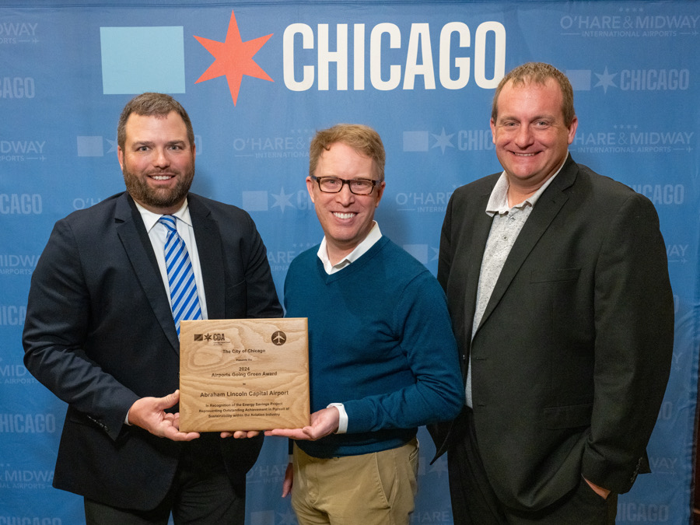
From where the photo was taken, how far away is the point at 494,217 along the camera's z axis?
5.71 feet

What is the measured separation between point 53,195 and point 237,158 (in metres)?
0.87

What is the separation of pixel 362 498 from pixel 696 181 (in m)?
2.15

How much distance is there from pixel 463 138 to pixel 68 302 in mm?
1803

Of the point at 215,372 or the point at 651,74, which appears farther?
the point at 651,74

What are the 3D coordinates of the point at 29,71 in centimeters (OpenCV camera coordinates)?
(-145, -86, 251)

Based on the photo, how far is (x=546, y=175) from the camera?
162 centimetres

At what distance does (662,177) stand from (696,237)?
33cm

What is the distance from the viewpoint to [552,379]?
1.57 m

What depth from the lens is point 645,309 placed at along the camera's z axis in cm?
148

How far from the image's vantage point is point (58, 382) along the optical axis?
5.32ft

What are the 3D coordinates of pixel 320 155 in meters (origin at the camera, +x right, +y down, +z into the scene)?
(-0.08, -0.31, 1.58)

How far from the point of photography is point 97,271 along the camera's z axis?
1626 millimetres

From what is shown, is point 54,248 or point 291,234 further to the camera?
point 291,234

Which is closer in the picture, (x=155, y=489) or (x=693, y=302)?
(x=155, y=489)

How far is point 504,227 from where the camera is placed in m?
1.68

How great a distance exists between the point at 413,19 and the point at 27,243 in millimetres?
2055

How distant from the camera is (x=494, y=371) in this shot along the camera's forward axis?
5.29ft

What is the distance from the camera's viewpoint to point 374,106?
255cm

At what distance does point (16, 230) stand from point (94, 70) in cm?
83

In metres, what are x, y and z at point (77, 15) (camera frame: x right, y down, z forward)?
(-1.21, -1.09, 2.47)
